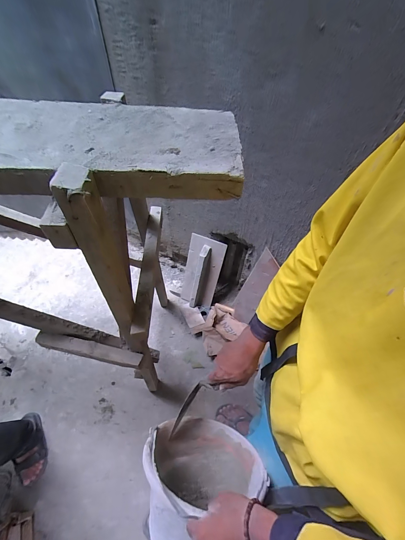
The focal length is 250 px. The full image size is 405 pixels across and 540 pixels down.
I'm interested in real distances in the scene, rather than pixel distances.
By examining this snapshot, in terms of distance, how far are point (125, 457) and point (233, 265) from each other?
991 millimetres

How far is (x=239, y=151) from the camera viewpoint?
0.420 meters

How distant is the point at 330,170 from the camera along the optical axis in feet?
2.563

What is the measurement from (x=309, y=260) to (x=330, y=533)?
0.339 metres

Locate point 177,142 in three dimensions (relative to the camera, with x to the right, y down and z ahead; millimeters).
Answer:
(-41, -208, 413)

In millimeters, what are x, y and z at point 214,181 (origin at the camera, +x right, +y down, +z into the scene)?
(18, -135, 385)

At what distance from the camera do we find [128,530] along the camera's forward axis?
35.26 inches

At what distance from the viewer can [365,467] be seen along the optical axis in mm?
251

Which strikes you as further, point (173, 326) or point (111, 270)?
point (173, 326)

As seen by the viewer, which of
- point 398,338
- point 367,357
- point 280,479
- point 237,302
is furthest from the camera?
point 237,302

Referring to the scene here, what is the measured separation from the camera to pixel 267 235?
1.008 metres

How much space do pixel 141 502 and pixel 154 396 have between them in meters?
0.358

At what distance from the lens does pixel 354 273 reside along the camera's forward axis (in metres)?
0.304

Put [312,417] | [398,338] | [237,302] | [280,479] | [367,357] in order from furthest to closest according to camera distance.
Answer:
[237,302] > [280,479] > [312,417] > [367,357] > [398,338]

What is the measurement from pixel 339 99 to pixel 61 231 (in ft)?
2.439

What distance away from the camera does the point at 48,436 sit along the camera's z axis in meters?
1.036

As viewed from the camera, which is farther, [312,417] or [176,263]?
[176,263]

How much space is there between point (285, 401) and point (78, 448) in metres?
1.023

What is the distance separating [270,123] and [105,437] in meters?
1.308

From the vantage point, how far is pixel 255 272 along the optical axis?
3.800 feet

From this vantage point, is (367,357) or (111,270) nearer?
(367,357)

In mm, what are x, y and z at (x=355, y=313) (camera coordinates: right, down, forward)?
(181, 51, 299)

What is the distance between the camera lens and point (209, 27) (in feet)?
1.983
